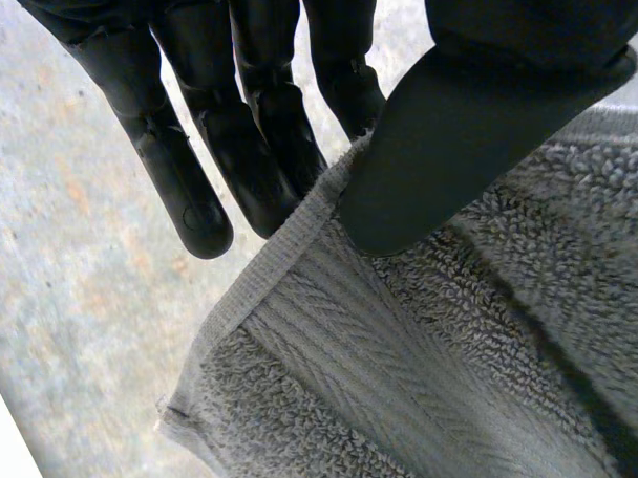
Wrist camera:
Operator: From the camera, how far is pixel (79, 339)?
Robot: That's 26.3 inches.
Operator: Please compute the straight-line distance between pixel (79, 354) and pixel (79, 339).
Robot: Approximately 1.0 inches.
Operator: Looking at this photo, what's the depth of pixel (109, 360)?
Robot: Estimated at 26.6 inches.
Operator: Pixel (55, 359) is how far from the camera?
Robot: That's 25.9 inches.
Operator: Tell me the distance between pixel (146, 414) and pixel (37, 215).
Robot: approx 14.7 inches
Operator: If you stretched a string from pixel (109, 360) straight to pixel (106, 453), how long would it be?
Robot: 5.9 inches
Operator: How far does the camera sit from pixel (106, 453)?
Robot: The depth is 26.0 inches.
